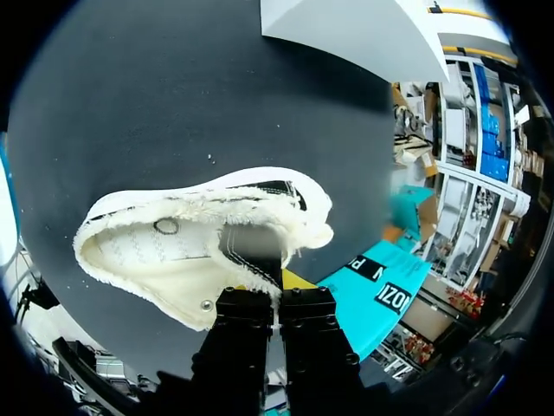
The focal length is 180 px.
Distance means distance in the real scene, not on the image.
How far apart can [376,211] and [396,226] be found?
1.33 m

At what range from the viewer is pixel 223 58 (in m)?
0.13

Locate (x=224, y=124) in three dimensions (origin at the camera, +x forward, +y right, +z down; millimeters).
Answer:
(161, -52, -79)

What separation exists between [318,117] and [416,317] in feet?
13.09

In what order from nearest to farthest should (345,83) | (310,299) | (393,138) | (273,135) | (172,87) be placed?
1. (310,299)
2. (172,87)
3. (273,135)
4. (345,83)
5. (393,138)

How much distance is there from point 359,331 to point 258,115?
0.32 m

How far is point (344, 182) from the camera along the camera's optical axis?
27.3cm

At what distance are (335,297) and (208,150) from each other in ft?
0.98

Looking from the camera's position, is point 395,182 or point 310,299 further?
point 395,182

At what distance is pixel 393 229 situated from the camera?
52.89 inches

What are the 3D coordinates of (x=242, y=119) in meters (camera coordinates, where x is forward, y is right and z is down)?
(0.168, -0.035, -0.087)

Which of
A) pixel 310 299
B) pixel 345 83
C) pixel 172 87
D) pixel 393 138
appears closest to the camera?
pixel 310 299

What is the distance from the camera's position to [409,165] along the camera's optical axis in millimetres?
1376

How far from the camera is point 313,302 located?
0.08 metres

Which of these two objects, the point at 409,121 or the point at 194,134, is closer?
the point at 194,134

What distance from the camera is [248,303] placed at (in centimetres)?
7.5

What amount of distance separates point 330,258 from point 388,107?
1.062 feet

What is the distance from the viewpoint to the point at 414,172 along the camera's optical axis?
1.50 m

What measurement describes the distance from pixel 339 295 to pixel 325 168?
8.66 inches

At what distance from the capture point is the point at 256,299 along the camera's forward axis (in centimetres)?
8.0

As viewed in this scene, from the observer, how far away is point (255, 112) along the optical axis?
6.76 inches

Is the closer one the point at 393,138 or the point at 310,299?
the point at 310,299

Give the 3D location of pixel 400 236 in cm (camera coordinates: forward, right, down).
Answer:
(124.7, 100.6, 24.9)
